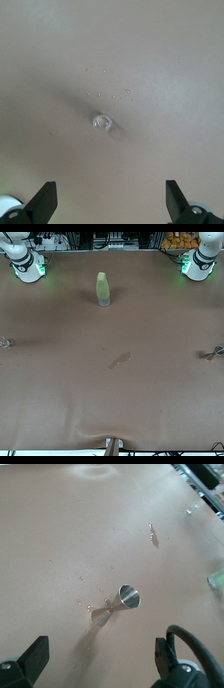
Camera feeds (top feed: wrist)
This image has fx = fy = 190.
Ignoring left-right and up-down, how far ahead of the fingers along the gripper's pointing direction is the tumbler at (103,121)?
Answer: Roughly 43.8 centimeters.
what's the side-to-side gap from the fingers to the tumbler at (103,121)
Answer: 5.3 centimeters left.
